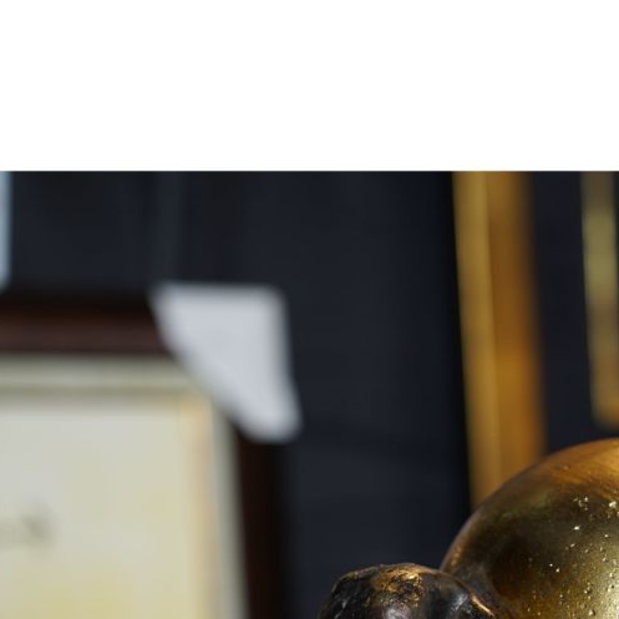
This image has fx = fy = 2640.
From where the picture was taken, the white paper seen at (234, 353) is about 2262 mm away.
